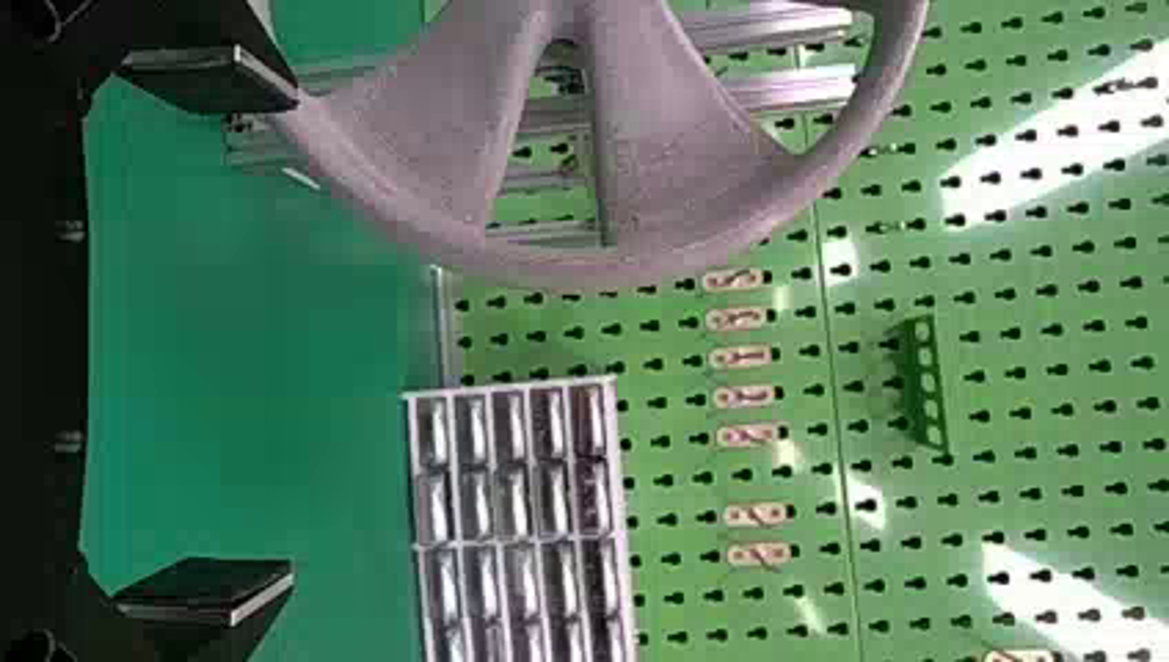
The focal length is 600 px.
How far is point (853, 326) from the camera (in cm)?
75.6
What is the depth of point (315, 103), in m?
0.237
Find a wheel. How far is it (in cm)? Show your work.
Pixel: (403, 139)
Edge pixels: (293, 144), (867, 144)
Apparent span = 867 - 293 = 574 px
Physical span ≈ 21.9 cm
Distance from the camera = focal length · physical span / apparent span = 600 · 21.9 / 574 = 22.9 cm
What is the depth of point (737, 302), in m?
0.769
